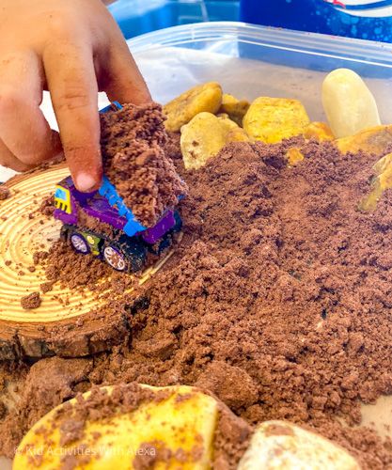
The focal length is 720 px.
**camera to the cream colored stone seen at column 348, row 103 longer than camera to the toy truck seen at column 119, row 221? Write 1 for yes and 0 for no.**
1

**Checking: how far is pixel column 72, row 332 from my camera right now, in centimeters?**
28.7 centimeters

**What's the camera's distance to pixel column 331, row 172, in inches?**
14.2 inches

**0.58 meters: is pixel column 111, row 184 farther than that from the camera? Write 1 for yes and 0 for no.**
0

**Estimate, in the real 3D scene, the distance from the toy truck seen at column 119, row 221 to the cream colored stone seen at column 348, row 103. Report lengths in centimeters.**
16.8 centimeters

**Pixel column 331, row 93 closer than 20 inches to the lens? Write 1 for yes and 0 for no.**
1

